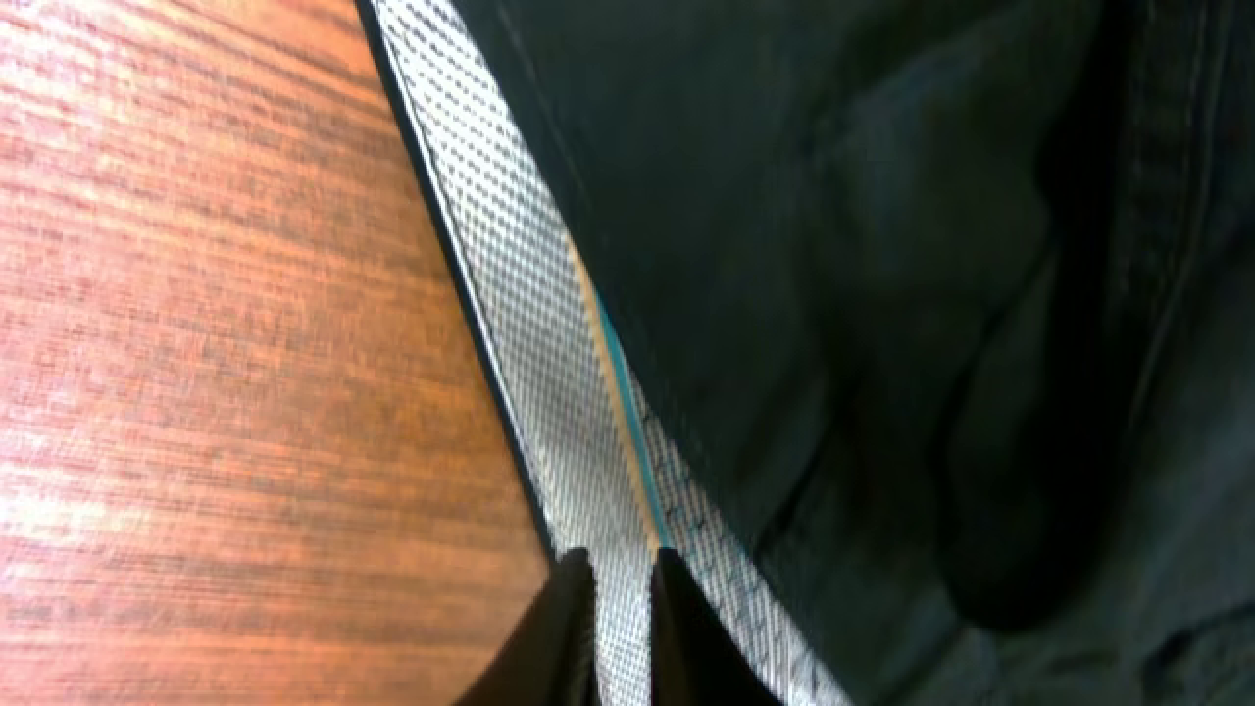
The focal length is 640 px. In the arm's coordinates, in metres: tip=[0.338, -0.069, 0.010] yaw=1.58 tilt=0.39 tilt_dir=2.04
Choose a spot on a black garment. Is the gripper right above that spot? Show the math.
Black garment: at (904, 199)
Going straight down, the gripper lands at: (576, 499)
Error right in the picture ≈ 0.067 m
Error up in the picture ≈ 0.053 m
Picture right, in the arm's axes = (cos(yaw), sin(yaw)) = (cos(1.58), sin(1.58)) = (-0.009, 1.000)
Picture up, in the arm's axes = (-sin(yaw), cos(yaw)) = (-1.000, -0.009)
Move = error right · picture right + error up · picture up = 0.067 · (-0.009, 1.000) + 0.053 · (-1.000, -0.009) = (-0.054, 0.067) m
Target = tip + move = (0.338, -0.069) + (-0.054, 0.067) = (0.284, -0.002) m
Length of the move = √((-0.054)² + 0.067²) = 0.086 m
Lined up (within 0.02 m)? 0.086 ≥ 0.02, so no
